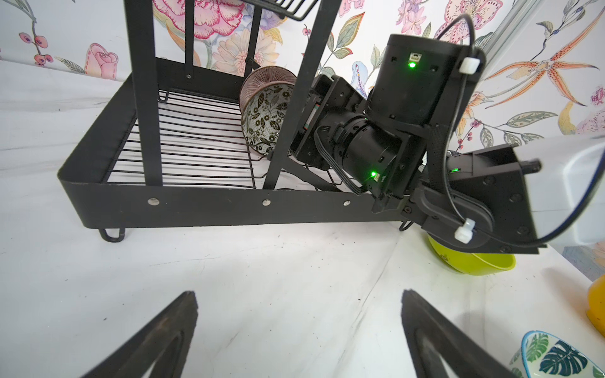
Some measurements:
> Swinging the camera to the left, is the lime green bowl at (475,264) lost from view earlier or later than the middle of the current shot?
earlier
> If this image were displayed normally, would the lime green bowl at (475,264) show up on the left or right half?
right
